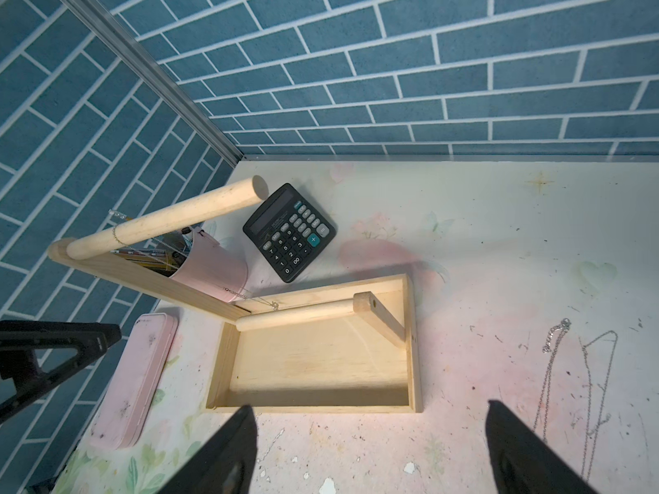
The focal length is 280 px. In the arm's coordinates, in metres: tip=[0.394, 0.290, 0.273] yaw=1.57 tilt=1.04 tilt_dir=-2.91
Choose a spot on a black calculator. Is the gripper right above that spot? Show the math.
Black calculator: pixel (289, 230)
Going straight down, the gripper lands at: (451, 427)
Error right in the image ≈ -0.231 m
Error up in the image ≈ 0.279 m
Image right, in the arm's axes = (cos(yaw), sin(yaw)) = (cos(1.57), sin(1.57)) = (0.001, 1.000)
Image up, in the arm's axes = (-sin(yaw), cos(yaw)) = (-1.000, 0.001)
Move = error right × image right + error up × image up = -0.231 × (0.001, 1.000) + 0.279 × (-1.000, 0.001) = (-0.279, -0.231) m
New position = tip + move = (0.394, 0.290) + (-0.279, -0.231) = (0.115, 0.059) m
Distance to move = √((-0.279)² + (-0.231)²) = 0.362 m
Lined up (within 0.02 m)? 0.362 ≥ 0.02, so no
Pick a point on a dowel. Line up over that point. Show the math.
Dowel: pixel (234, 196)
Going straight down, the gripper lands at: (451, 427)
Error right in the image ≈ -0.104 m
Error up in the image ≈ 0.131 m
Image right, in the arm's axes = (cos(yaw), sin(yaw)) = (cos(1.57), sin(1.57)) = (0.001, 1.000)
Image up, in the arm's axes = (-sin(yaw), cos(yaw)) = (-1.000, 0.001)
Move = error right × image right + error up × image up = -0.104 × (0.001, 1.000) + 0.131 × (-1.000, 0.001) = (-0.131, -0.104) m
New position = tip + move = (0.394, 0.290) + (-0.131, -0.104) = (0.263, 0.186) m
Distance to move = √((-0.131)² + (-0.104)²) = 0.167 m
Already lined up (within 0.02 m)? 0.167 ≥ 0.02, so no
